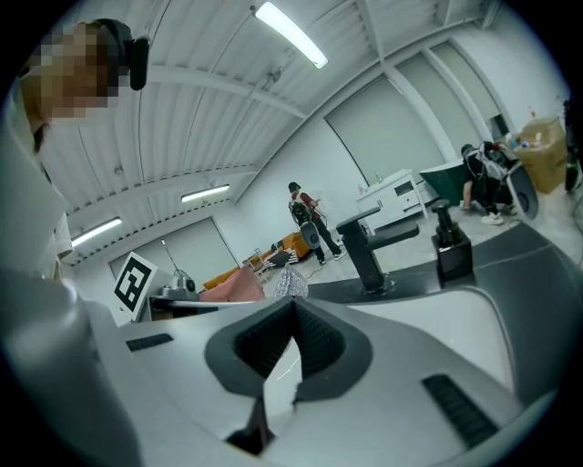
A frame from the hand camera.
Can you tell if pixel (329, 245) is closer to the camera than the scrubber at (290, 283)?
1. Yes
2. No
2

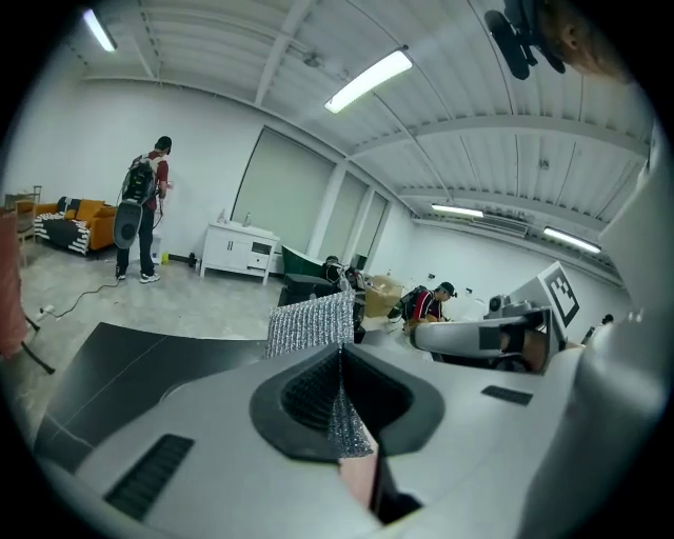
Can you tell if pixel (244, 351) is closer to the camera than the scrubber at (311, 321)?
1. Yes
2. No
2

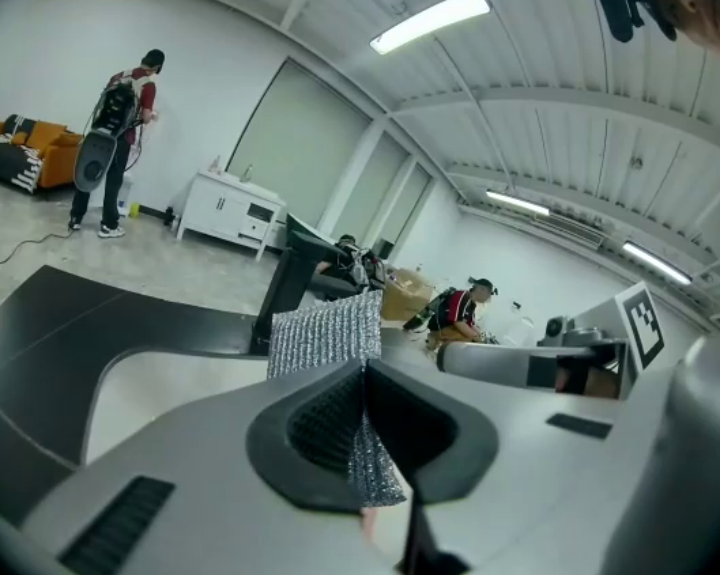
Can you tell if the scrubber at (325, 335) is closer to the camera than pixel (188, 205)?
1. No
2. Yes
2

